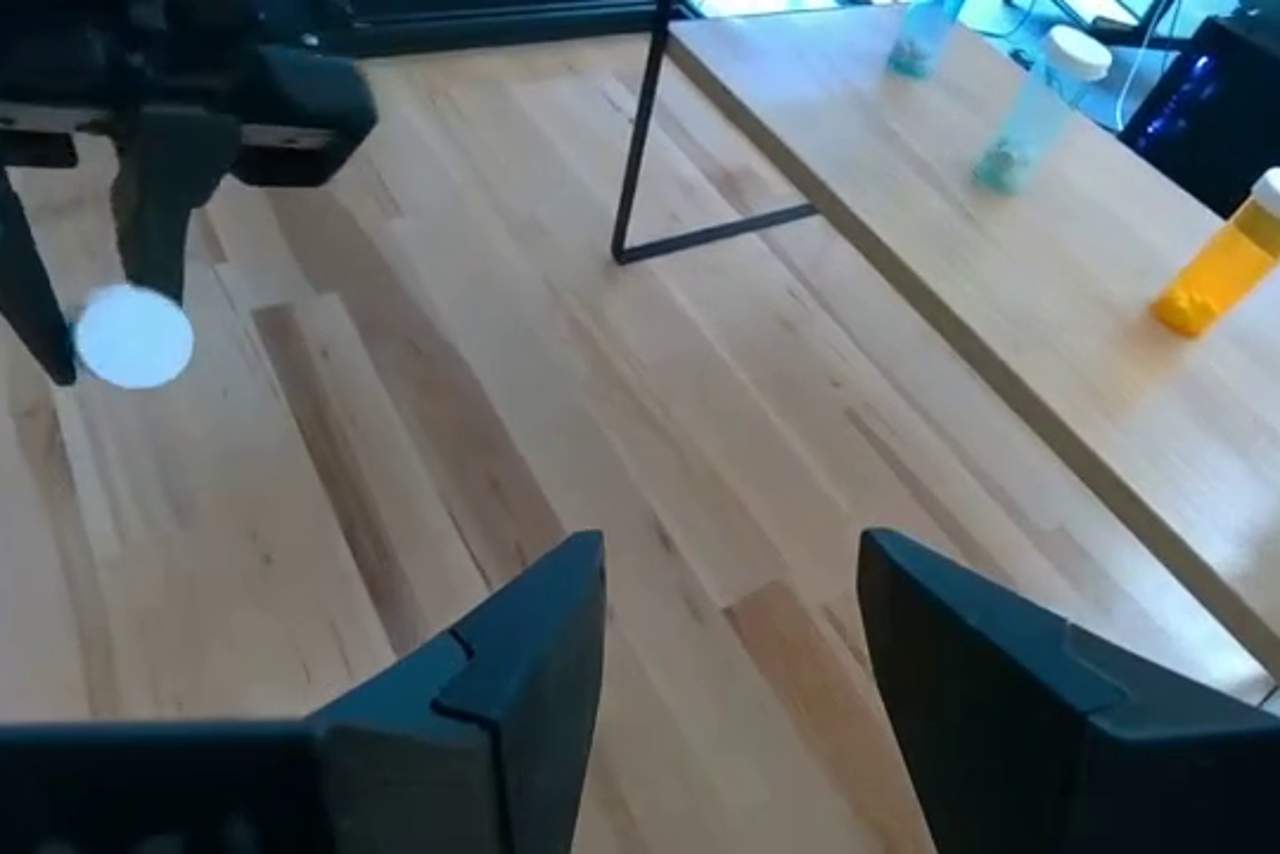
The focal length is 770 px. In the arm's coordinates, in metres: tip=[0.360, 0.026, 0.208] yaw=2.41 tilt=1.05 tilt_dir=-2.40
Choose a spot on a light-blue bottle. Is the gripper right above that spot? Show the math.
Light-blue bottle: pixel (911, 43)
Going straight down, the gripper lands: below the picture
Gap right in the picture ≈ 0.121 m
Gap up in the picture ≈ 0.340 m
Picture right, in the arm's axes = (cos(yaw), sin(yaw)) = (cos(2.41), sin(2.41)) = (-0.744, 0.668)
Picture up, in the arm's axes = (-sin(yaw), cos(yaw)) = (-0.668, -0.744)
Move = gap right × picture right + gap up × picture up = 0.121 × (-0.744, 0.668) + 0.340 × (-0.668, -0.744) = (-0.317, -0.172) m
Goal = tip + move = (0.360, 0.026) + (-0.317, -0.172) = (0.043, -0.146) m
Length of the move = √((-0.317)² + (-0.172)²) = 0.361 m
Lined up (within 0.02 m)? 0.361 ≥ 0.02, so no
